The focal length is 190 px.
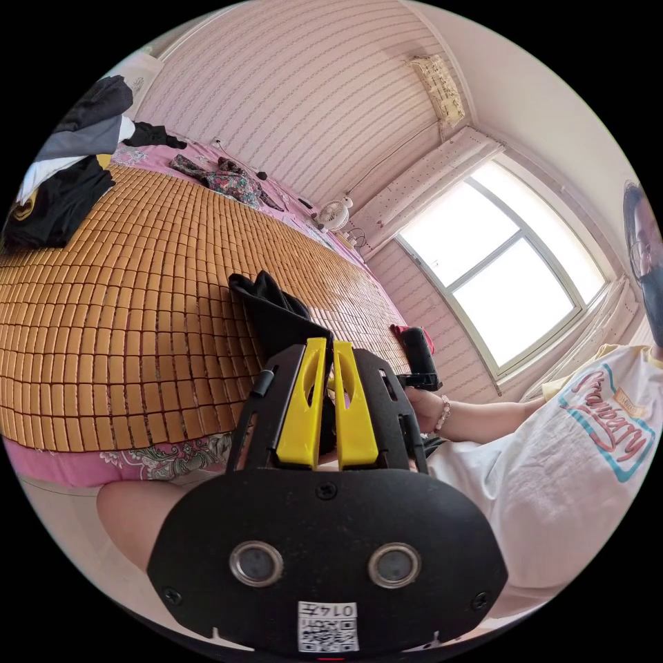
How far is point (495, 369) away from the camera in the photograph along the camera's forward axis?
5.257 feet

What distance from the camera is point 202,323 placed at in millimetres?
305

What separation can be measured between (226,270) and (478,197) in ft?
9.72

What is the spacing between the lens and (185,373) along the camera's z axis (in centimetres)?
23.8

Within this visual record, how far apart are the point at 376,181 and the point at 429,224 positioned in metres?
0.90

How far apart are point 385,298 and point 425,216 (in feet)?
5.18

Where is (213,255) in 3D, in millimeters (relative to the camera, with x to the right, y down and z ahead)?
(-313, -211, 418)

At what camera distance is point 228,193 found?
647 millimetres

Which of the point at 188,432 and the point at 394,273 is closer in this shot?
the point at 188,432

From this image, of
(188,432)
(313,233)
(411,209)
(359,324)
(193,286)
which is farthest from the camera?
(411,209)

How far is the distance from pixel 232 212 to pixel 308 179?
167.7 centimetres

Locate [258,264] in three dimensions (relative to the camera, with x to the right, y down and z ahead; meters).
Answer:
(-0.234, -0.223, 0.545)

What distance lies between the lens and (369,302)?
1129mm

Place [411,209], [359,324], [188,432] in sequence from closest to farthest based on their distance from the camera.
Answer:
[188,432], [359,324], [411,209]

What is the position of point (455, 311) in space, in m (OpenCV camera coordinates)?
(1.267, -0.278, 1.805)

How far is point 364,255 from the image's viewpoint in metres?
2.18

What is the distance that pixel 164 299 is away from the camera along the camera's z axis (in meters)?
0.26

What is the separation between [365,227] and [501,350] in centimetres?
219.1

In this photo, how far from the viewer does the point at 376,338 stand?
87.5cm

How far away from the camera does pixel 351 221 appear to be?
7.750ft

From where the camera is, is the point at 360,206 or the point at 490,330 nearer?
the point at 490,330

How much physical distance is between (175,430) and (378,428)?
10.63 inches
